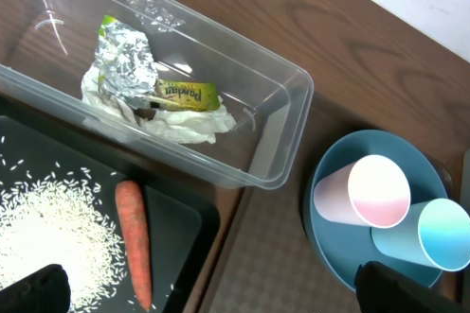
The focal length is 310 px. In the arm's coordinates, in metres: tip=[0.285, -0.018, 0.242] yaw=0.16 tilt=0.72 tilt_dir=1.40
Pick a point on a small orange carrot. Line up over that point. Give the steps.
Small orange carrot: pixel (129, 199)
Where the gripper would land: (145, 250)
Gap right in the picture ≈ -0.019 m
Gap up in the picture ≈ 0.051 m
Picture right, in the arm's axes = (cos(yaw), sin(yaw)) = (cos(0.16), sin(0.16)) = (0.987, 0.159)
Picture up, in the arm's axes = (-sin(yaw), cos(yaw)) = (-0.159, 0.987)
Move = gap right × picture right + gap up × picture up = -0.019 × (0.987, 0.159) + 0.051 × (-0.159, 0.987) = (-0.027, 0.047) m
Goal = tip + move = (0.285, -0.018) + (-0.027, 0.047) = (0.258, 0.029) m
Length of the move = √((-0.027)² + 0.047²) = 0.054 m
Lined up before moving (within 0.02 m)? 0.054 ≥ 0.02, so no
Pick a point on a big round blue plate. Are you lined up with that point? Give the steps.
Big round blue plate: pixel (342, 241)
Where the gripper would land: (145, 250)
Gap right in the picture ≈ 0.244 m
Gap up in the picture ≈ 0.010 m
Picture right, in the arm's axes = (cos(yaw), sin(yaw)) = (cos(0.16), sin(0.16)) = (0.987, 0.159)
Picture up, in the arm's axes = (-sin(yaw), cos(yaw)) = (-0.159, 0.987)
Move = gap right × picture right + gap up × picture up = 0.244 × (0.987, 0.159) + 0.010 × (-0.159, 0.987) = (0.239, 0.049) m
Goal = tip + move = (0.285, -0.018) + (0.239, 0.049) = (0.524, 0.031) m
Length of the move = √(0.239² + 0.049²) = 0.244 m
Lined up (within 0.02 m)? 0.244 ≥ 0.02, so no
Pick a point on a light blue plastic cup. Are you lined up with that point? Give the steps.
Light blue plastic cup: pixel (430, 221)
Where the gripper would land: (145, 250)
Gap right in the picture ≈ 0.321 m
Gap up in the picture ≈ 0.033 m
Picture right, in the arm's axes = (cos(yaw), sin(yaw)) = (cos(0.16), sin(0.16)) = (0.987, 0.159)
Picture up, in the arm's axes = (-sin(yaw), cos(yaw)) = (-0.159, 0.987)
Move = gap right × picture right + gap up × picture up = 0.321 × (0.987, 0.159) + 0.033 × (-0.159, 0.987) = (0.312, 0.084) m
Goal = tip + move = (0.285, -0.018) + (0.312, 0.084) = (0.597, 0.066) m
Length of the move = √(0.312² + 0.084²) = 0.323 m
Lined up (within 0.02 m)? 0.323 ≥ 0.02, so no
